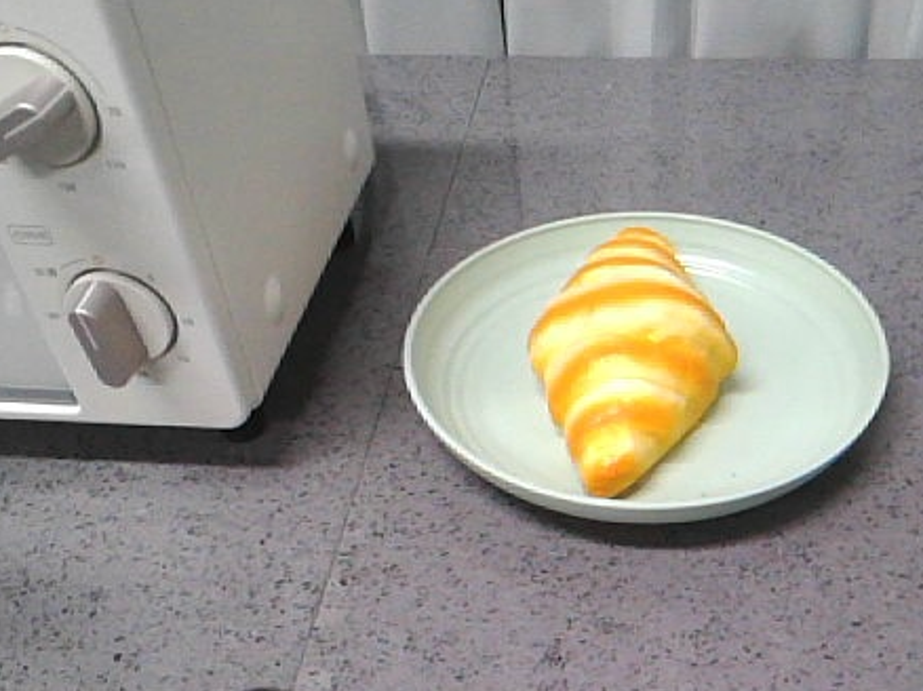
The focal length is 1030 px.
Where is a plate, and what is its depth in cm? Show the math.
Location: (803, 390)
Endpoints: (403, 368), (888, 368)
Size in pixels = 888 - 403 = 485 px
Actual size: about 19.3 cm
Distance from the camera = focal length * actual size / size in pixels = 1030 * 19.3 / 485 = 41.0 cm
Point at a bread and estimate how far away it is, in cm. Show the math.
Location: (631, 344)
Endpoints: (550, 409), (710, 303)
Size in pixels = sqrt((710 - 550)^2 + (409 - 303)^2) = 192 px
Actual size: about 7.5 cm
Distance from the camera = focal length * actual size / size in pixels = 1030 * 7.5 / 192 = 40.2 cm
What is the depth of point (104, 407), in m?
0.39
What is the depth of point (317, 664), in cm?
34.6
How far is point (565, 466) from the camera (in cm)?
40.6
